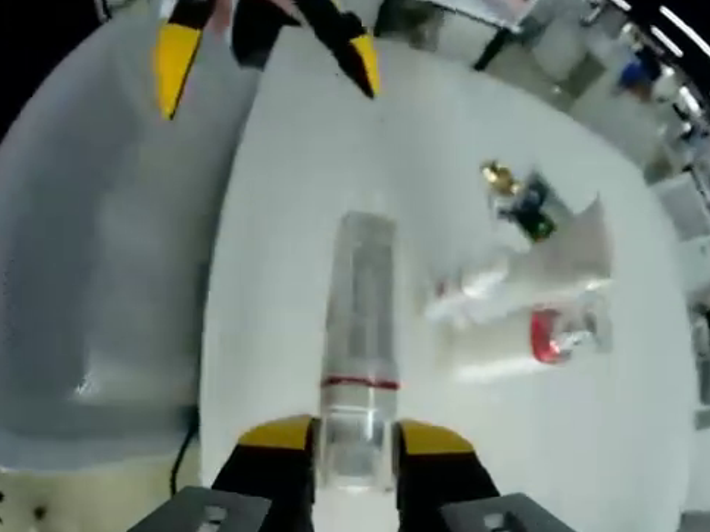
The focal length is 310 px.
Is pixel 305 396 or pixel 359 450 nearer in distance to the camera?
pixel 359 450

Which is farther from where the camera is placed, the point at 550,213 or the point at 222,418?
the point at 550,213

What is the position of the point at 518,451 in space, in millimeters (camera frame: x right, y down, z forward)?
(183, 207, 270)

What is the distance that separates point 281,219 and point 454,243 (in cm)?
19.3

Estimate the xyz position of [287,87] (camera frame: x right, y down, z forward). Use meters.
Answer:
(-0.096, -0.256, 0.386)

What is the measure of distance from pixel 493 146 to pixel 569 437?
0.450 metres

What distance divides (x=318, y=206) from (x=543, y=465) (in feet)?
1.325

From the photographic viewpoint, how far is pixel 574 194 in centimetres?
47.4

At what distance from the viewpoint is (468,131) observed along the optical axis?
0.443m

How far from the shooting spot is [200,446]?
0.209 meters

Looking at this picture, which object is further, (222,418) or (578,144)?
(578,144)

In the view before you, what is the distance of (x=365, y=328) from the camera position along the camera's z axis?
117 mm

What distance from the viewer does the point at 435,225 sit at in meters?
0.349

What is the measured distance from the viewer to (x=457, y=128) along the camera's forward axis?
17.29 inches

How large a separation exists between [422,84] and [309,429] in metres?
0.545

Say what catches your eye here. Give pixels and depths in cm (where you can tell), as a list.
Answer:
- thin red band (360, 381)
- tube (576, 250): 16.8 cm

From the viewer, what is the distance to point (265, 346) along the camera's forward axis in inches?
10.03

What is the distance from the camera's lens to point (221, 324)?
0.825ft
